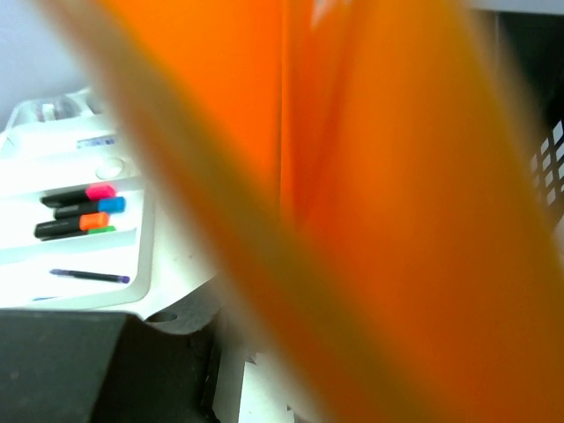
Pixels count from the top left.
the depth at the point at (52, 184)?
56.9 cm
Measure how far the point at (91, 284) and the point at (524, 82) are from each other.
53.4 cm
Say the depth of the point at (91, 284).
46.0 cm
